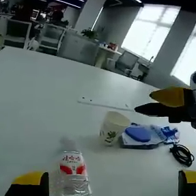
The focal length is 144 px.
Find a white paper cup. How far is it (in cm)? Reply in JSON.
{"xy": [112, 127], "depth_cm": 36.5}
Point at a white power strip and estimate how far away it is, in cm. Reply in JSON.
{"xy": [105, 103], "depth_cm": 63.2}
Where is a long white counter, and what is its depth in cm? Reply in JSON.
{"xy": [20, 104], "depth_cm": 36.9}
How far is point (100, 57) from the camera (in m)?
3.567
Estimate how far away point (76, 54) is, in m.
1.556
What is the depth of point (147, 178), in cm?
34.8
